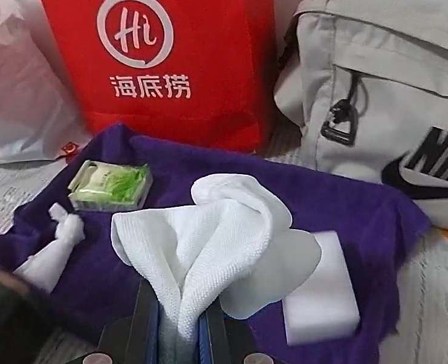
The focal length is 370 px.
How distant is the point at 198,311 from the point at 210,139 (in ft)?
1.041

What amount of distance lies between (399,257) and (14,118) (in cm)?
44.2

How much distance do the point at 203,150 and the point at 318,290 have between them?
191 millimetres

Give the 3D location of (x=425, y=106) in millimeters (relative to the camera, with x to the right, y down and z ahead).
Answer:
(168, -63, 271)

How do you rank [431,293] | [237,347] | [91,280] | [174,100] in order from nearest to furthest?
[237,347], [431,293], [91,280], [174,100]

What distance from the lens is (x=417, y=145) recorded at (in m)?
0.281

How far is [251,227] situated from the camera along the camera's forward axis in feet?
0.400

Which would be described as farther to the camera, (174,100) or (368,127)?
(174,100)

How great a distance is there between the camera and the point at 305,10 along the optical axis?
0.306 meters

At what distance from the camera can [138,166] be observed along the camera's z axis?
415 millimetres

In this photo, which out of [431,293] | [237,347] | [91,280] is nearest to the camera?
[237,347]

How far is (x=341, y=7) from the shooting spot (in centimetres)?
28.1

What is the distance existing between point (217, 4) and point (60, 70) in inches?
10.36

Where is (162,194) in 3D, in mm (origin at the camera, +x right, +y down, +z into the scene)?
(-63, 12, 380)

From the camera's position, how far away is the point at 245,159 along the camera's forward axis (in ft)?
1.193

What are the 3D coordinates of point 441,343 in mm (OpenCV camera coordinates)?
(173, 121, 234)

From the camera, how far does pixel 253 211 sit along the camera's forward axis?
12.9 centimetres

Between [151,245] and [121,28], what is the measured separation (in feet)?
0.972

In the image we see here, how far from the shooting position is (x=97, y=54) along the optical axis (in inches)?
14.67

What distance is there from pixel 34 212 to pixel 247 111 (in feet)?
0.784

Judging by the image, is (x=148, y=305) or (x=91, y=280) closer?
(x=148, y=305)

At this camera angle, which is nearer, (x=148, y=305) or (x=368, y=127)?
(x=148, y=305)

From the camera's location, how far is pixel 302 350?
0.802ft
